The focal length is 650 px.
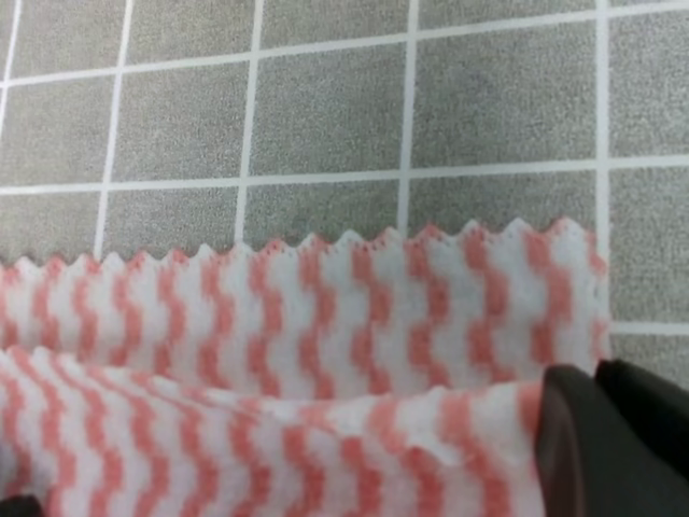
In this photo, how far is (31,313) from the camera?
20.3 centimetres

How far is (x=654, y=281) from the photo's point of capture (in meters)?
0.148

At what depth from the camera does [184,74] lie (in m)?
0.202

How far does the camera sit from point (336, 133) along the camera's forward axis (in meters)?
0.181

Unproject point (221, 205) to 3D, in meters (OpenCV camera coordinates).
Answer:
(-0.032, -0.021, 0.190)

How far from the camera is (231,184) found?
0.190m

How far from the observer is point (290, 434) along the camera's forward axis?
15.9 centimetres

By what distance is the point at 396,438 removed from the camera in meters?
0.148

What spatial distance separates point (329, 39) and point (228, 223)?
6.0cm

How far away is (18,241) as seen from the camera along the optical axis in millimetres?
213

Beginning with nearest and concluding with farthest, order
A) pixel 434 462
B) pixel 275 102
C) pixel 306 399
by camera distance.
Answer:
pixel 434 462
pixel 306 399
pixel 275 102

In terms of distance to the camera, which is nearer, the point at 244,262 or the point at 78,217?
the point at 244,262

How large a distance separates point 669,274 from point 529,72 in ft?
0.197

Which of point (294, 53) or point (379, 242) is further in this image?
point (294, 53)

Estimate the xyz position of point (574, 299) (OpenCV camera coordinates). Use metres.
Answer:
(0.056, 0.005, 0.152)

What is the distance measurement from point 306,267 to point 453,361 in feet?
0.152

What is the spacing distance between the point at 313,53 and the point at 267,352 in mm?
86

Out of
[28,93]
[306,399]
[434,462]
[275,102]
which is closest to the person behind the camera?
[434,462]

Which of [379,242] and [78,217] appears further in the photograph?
[78,217]

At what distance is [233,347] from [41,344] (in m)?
0.064

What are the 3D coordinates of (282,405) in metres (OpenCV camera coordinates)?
(-0.013, 0.032, 0.164)

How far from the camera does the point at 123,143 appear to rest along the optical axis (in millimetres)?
205

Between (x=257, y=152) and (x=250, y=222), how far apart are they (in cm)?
2.1
